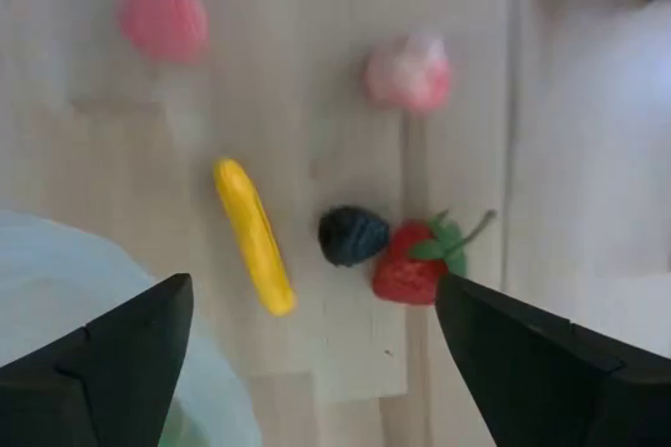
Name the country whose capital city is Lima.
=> Peru
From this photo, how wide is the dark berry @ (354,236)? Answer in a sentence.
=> It measures about 28 mm.
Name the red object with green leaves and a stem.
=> A strawberry
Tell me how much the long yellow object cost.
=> I can't tell from the photo what the yellow object cost.
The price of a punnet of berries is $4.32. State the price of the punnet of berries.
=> $4.32
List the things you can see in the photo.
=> There is a yellow stick-like object, a dark berry-like object, a strawberry, two blurry pink objects, part of a pale translucent bowl-like object, and two black gripper fingers on a light wooden surface.
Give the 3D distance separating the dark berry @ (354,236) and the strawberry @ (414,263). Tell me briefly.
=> 27 mm
